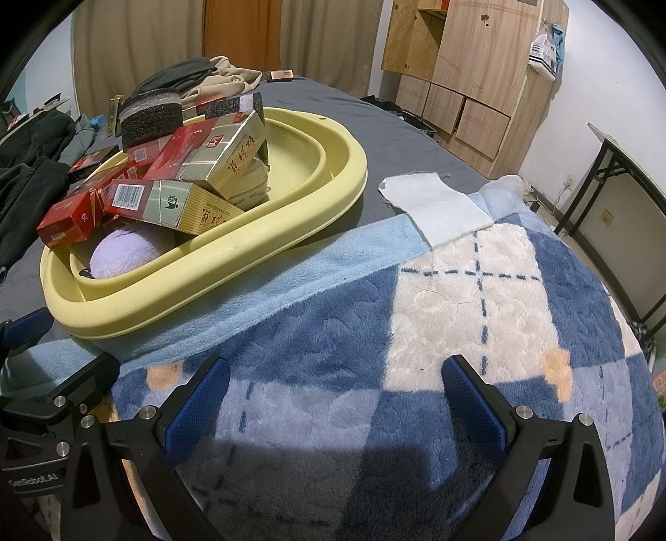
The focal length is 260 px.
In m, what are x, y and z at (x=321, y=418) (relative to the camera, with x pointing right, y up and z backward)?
(-0.005, -0.044, -0.076)

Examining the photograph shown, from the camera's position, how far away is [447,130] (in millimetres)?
1377

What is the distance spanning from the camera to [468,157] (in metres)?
1.367

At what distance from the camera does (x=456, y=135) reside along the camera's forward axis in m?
1.350

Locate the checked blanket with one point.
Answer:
(458,291)

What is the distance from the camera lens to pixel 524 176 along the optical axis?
1.350 meters

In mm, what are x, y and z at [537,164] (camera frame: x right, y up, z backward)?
(1374, 812, -1209)

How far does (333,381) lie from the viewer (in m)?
0.083

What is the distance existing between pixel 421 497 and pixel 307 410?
50 millimetres

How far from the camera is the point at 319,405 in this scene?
3.09 inches

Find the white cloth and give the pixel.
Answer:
(437, 208)

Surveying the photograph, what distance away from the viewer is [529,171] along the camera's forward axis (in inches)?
50.90

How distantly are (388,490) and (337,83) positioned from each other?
2.272m

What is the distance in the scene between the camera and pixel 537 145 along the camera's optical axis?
3.742 ft
